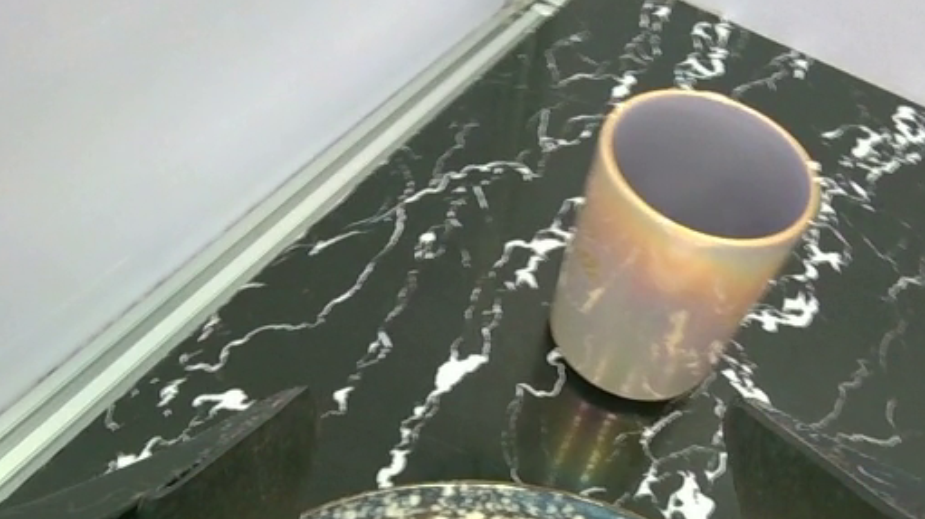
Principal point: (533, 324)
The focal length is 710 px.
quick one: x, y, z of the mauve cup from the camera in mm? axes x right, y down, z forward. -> (76, -60, 318)
